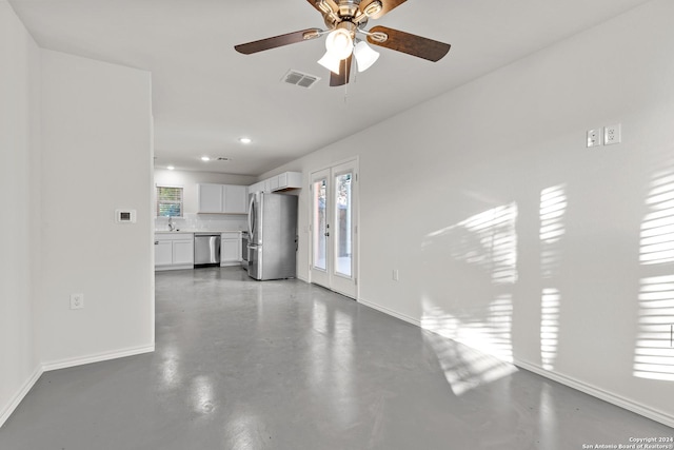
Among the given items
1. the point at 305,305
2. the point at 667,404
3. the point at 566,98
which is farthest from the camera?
the point at 305,305

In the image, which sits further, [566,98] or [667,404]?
[566,98]

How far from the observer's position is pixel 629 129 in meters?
1.98

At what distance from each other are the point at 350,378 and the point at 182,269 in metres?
6.33

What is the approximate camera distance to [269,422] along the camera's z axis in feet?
6.01

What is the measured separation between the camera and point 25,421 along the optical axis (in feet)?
5.94

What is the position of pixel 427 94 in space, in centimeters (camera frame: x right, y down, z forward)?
(90, -131, 326)

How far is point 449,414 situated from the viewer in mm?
1913

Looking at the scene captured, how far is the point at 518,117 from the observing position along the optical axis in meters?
2.58

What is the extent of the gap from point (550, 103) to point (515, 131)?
297mm

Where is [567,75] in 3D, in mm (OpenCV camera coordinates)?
(1612, -1048, 2277)

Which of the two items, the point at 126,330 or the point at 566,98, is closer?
the point at 566,98

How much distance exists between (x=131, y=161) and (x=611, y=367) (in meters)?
3.79

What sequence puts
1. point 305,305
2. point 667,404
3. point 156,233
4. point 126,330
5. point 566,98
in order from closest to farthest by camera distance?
point 667,404 → point 566,98 → point 126,330 → point 305,305 → point 156,233

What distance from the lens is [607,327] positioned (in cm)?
207

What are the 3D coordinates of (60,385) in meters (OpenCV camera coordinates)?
(-1.89, 1.09, 2.22)

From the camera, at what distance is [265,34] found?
225 centimetres

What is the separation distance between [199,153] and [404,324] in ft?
15.5

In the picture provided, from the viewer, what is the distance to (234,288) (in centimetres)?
547

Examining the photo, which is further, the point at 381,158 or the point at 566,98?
the point at 381,158

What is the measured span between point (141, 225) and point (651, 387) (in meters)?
3.70

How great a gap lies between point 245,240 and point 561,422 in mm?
6771

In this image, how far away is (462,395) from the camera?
6.96 feet
